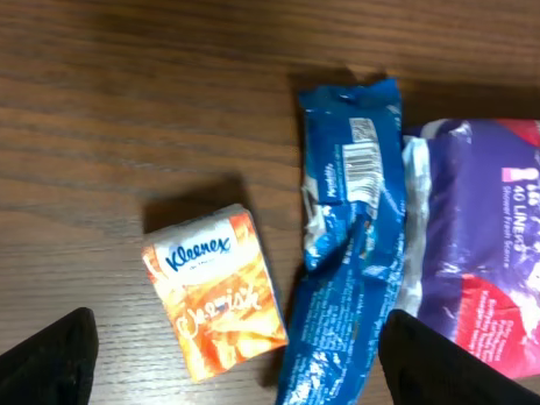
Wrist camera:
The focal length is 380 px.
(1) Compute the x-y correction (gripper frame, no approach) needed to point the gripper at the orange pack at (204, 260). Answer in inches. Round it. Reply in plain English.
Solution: Go 1 inch left and 1 inch down.
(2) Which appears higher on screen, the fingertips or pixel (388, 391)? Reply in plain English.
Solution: In the shot, the fingertips appear higher than pixel (388, 391).
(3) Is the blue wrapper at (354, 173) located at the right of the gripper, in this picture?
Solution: Yes.
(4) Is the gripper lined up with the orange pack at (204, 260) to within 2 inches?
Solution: Yes.
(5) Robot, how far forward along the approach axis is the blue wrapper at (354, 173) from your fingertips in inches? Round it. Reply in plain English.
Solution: Approximately 4 inches.
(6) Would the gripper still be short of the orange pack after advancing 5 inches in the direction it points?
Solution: No.
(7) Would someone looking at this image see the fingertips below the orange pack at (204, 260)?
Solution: Yes.
